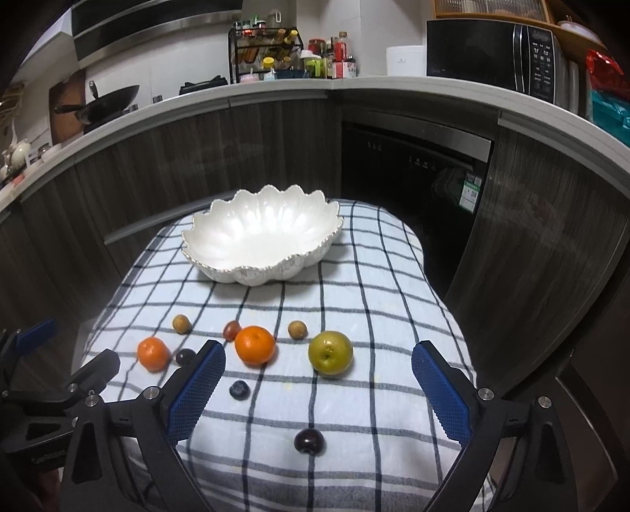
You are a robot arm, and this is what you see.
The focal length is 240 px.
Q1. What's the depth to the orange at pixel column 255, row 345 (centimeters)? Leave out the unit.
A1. 25.0

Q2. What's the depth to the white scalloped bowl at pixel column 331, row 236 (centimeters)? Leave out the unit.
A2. 35.2

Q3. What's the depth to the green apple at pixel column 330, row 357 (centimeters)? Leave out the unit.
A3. 23.5

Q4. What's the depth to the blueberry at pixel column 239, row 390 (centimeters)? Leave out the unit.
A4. 22.7

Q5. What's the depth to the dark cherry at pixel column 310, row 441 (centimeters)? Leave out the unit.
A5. 17.9

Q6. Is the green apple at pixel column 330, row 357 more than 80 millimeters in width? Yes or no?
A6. No.

